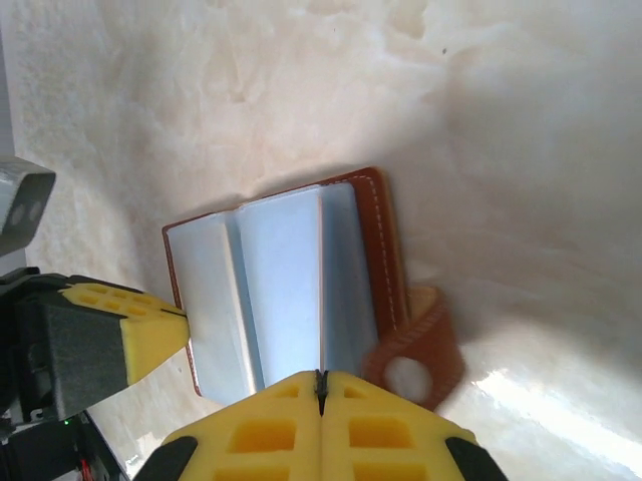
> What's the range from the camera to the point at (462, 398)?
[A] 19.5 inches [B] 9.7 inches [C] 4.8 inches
C
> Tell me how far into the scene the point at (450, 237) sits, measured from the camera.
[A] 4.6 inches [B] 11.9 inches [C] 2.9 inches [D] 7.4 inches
A
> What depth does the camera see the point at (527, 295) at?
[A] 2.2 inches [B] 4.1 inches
B
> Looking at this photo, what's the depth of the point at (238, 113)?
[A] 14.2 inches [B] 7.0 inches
B
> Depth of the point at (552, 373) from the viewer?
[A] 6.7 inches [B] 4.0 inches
B
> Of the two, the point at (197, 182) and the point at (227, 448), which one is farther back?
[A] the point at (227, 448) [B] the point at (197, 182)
B
